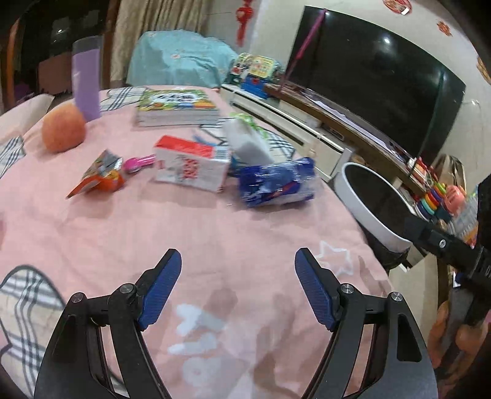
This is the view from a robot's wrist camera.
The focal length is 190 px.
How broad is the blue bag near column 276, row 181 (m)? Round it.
Roughly 0.05 m
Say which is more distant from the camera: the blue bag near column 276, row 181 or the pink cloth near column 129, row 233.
The blue bag
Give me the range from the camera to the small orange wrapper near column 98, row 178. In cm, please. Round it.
Roughly 17 cm
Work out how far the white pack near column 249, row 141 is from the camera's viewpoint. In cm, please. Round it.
Roughly 21 cm
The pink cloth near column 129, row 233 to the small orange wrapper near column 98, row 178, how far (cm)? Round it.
Roughly 7 cm
